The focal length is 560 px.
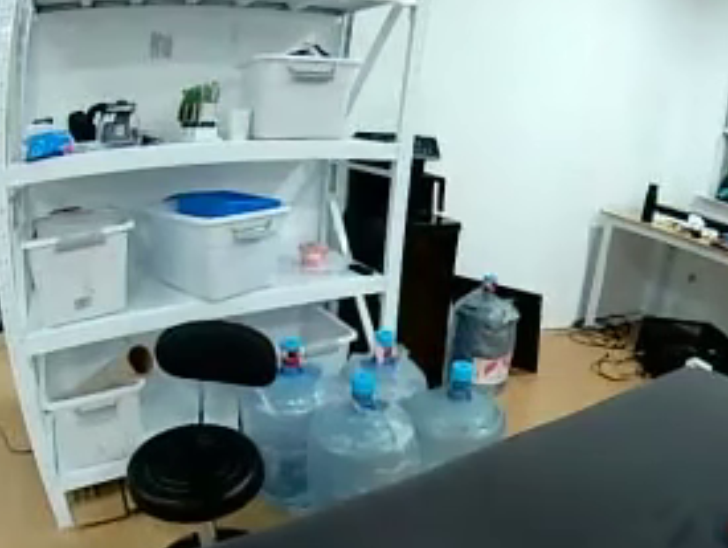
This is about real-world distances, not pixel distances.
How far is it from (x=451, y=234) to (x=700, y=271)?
1.751 meters

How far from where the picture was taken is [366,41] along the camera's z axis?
189.1cm

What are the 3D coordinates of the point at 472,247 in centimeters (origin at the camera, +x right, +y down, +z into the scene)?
(46.8, -11.9, 240.5)

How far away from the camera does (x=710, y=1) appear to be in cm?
258.7

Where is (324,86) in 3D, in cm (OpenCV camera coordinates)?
(-12.0, -50.0, 142.9)

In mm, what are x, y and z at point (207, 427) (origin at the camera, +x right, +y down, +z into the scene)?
(-371, 337, 1225)

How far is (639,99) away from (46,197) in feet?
8.707

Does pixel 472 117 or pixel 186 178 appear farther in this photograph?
pixel 472 117

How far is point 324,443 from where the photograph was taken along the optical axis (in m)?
1.229

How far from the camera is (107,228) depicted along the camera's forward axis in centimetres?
125.2

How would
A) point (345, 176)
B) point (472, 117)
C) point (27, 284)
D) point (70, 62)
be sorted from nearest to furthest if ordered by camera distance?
point (27, 284), point (70, 62), point (345, 176), point (472, 117)

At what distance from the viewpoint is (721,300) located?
2.653 m

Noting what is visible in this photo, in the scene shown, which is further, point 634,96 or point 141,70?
point 634,96

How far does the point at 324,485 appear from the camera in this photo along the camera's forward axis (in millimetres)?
1256

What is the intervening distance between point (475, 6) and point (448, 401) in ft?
5.318

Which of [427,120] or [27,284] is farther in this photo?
[427,120]

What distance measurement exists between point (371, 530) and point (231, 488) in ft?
2.331

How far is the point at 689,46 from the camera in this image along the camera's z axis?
8.575ft

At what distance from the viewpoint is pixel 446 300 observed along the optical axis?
2.034 m

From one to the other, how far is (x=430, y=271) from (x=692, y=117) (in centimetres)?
203.2

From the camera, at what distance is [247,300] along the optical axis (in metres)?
1.476

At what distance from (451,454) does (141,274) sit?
104.6 cm

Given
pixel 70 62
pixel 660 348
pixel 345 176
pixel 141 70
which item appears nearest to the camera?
pixel 70 62
